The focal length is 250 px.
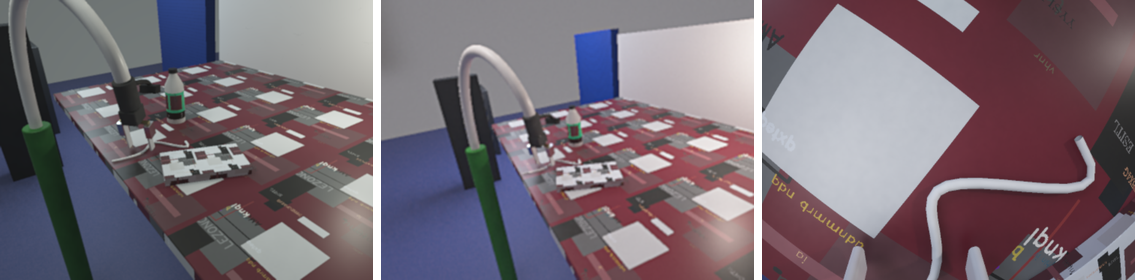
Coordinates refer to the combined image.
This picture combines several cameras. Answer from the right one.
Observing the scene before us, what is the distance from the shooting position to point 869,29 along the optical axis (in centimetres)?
12.8

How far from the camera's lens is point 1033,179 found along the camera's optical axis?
0.502ft

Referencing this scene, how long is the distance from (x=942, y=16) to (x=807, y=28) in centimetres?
8.2

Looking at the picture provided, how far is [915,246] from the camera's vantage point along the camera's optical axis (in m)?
0.147

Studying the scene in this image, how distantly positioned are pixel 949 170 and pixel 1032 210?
6.4 cm

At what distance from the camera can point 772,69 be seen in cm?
12.1

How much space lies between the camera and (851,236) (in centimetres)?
14.1

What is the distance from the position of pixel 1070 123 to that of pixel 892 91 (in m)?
0.115

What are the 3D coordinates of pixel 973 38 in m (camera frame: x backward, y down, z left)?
(-0.137, -0.060, -0.016)

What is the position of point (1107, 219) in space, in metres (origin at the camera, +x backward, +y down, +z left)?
(-0.169, 0.063, -0.134)

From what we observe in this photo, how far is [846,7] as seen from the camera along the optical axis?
0.405ft

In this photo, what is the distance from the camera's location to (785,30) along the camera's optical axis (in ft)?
0.390

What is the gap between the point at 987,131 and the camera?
14.5cm

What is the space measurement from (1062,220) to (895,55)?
0.515 feet

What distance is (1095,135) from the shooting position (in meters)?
0.157

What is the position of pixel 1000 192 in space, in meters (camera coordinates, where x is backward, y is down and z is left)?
(-0.151, 0.032, -0.033)
